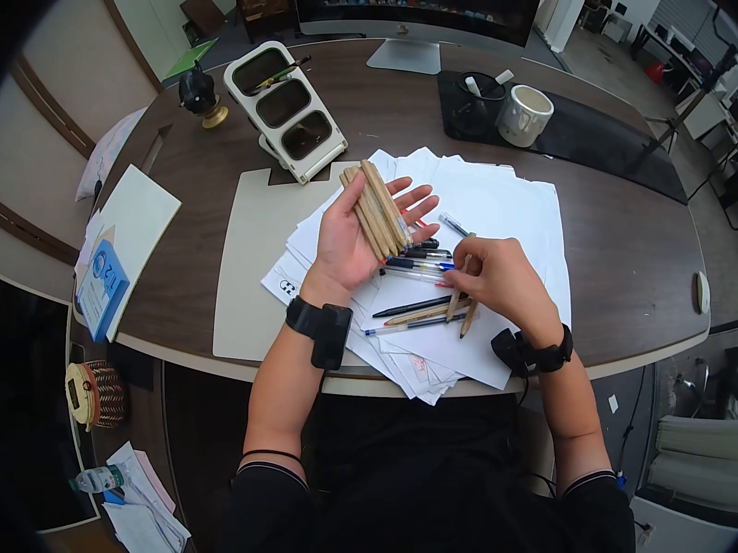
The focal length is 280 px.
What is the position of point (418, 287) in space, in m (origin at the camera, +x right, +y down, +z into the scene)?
(0.066, 0.014, 0.372)

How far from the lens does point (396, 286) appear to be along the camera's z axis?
14.77 inches

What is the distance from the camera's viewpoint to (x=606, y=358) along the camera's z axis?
1.126ft

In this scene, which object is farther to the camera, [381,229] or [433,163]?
[433,163]

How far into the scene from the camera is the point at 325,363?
28.9cm

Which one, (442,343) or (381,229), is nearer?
(381,229)

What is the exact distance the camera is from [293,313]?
315mm

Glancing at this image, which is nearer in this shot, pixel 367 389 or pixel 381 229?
pixel 381 229

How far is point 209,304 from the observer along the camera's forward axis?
1.272 ft

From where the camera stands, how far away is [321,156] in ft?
1.370

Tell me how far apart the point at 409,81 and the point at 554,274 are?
488 millimetres

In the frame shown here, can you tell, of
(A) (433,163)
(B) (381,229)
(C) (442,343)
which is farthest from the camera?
(A) (433,163)

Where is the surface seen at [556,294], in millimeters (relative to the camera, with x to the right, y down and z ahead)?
(279, 27, 356)

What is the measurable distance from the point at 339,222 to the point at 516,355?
0.832 ft

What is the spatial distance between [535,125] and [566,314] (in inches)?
12.68

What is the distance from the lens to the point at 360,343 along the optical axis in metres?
0.359

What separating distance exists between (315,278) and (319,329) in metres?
0.056

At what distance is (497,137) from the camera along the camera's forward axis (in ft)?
1.454

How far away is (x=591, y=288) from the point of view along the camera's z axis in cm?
35.8

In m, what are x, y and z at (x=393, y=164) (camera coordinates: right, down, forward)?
(0.037, -0.176, 0.420)

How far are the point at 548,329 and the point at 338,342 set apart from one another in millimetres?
220

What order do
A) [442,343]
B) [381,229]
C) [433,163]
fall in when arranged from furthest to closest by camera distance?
[433,163] > [442,343] > [381,229]

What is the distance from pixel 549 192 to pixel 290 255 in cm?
42.8
